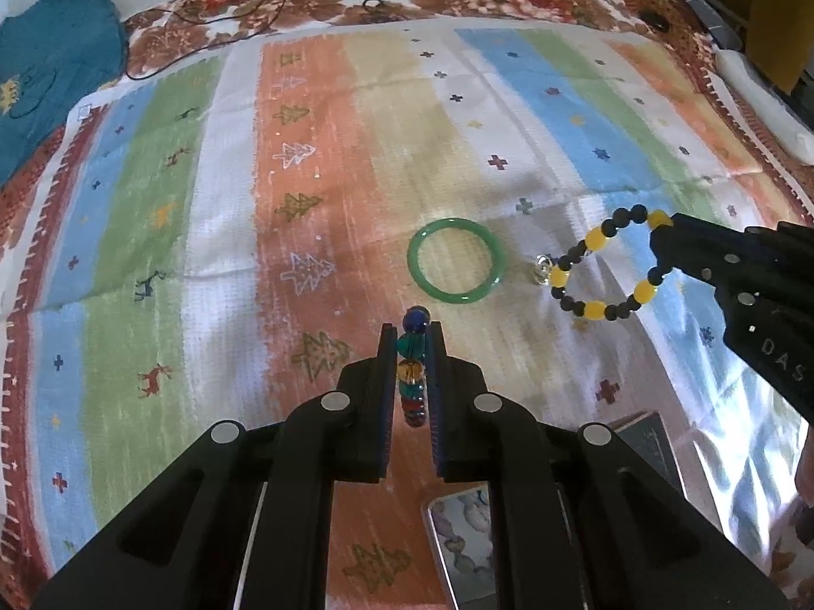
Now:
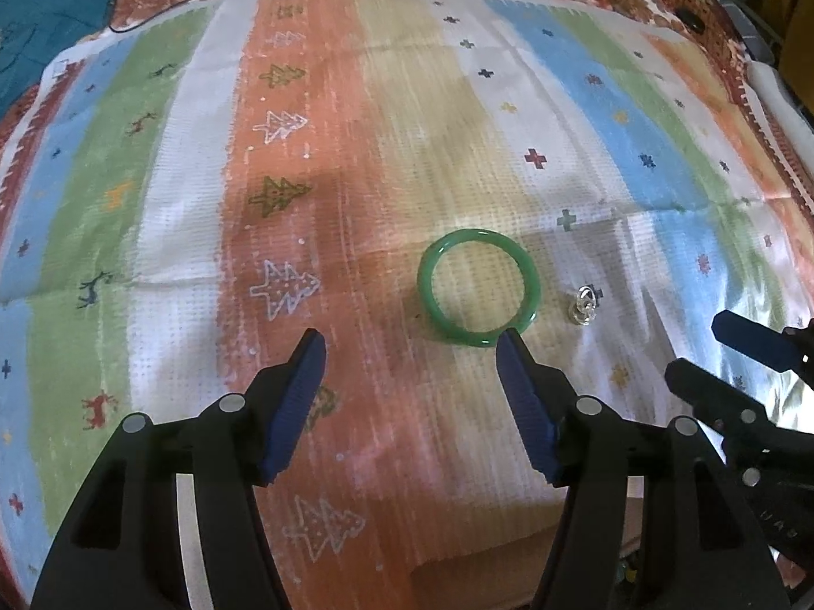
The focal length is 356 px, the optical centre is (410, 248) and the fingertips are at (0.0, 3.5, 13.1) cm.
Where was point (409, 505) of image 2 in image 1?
[411, 434]
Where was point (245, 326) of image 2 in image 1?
[278, 302]
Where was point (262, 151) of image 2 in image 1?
[282, 174]
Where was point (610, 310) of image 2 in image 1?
[566, 273]
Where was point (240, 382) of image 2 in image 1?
[275, 342]
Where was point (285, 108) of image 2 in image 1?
[296, 140]
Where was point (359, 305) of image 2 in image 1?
[364, 280]
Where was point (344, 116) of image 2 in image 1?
[344, 143]
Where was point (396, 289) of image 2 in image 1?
[391, 267]
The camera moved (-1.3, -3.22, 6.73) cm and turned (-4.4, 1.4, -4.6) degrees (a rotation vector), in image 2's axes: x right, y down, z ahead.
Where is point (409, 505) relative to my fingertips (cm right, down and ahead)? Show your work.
In image 1: (411, 434)
Lens distortion: too large to triangulate
Estimated depth ~ 14.8 cm
Right of the camera ~ 0.0 cm
Down from the camera ~ 13.2 cm
Offset = (right, down, depth) - fingertips = (0.0, 13.2, 14.8) - (0.0, 3.5, 13.1) = (0.0, 9.7, 1.7) cm
Would closing now pinch that exact spot? no
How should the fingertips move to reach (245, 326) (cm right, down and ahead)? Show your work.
In image 1: (278, 302)
Lens distortion: too large to triangulate
Estimated depth ~ 18.1 cm
Right of the camera ~ -9.3 cm
Down from the camera ~ 4.4 cm
Offset = (right, down, depth) - fingertips = (-9.3, 4.4, 18.1) - (0.0, 3.5, 13.1) = (-9.3, 0.9, 5.0) cm
Would closing now pinch that exact spot? no
